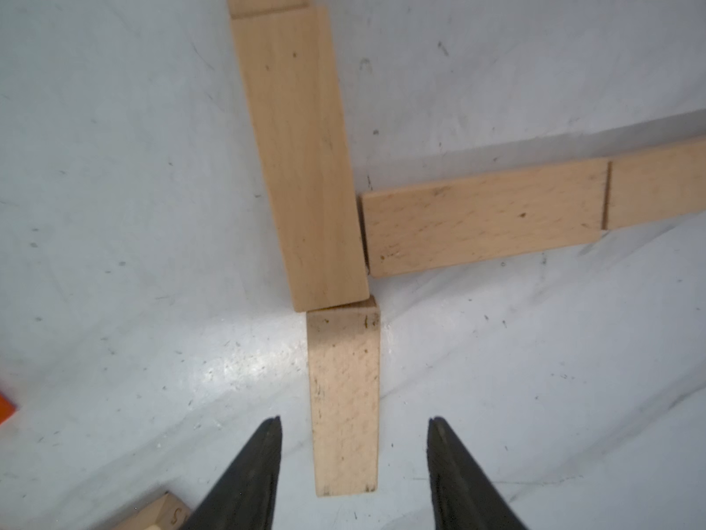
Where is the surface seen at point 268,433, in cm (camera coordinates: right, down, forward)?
(-2.4, 4.5, 8.5)

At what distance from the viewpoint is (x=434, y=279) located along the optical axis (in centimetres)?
12.5

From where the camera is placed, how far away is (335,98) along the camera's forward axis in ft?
0.292

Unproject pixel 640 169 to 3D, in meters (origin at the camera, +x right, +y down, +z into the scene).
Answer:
(0.102, -0.031, 0.104)

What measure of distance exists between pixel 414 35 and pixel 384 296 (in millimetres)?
89

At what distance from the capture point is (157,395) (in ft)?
0.422

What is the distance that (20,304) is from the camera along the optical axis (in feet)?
0.371

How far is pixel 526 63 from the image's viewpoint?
10.5cm

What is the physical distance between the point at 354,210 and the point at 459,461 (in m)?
0.072

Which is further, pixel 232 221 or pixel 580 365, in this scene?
pixel 580 365

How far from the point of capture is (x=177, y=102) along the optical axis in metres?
0.100

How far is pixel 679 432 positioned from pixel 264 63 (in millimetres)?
259

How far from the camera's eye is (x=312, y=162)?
9.4 cm

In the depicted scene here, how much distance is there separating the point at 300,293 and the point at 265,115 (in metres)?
0.055

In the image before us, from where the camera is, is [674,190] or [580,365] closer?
[674,190]

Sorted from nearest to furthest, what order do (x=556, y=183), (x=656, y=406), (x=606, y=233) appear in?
1. (x=556, y=183)
2. (x=606, y=233)
3. (x=656, y=406)

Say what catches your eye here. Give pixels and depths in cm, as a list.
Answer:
- pale block (343, 394): 12.1 cm

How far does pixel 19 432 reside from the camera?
0.418ft
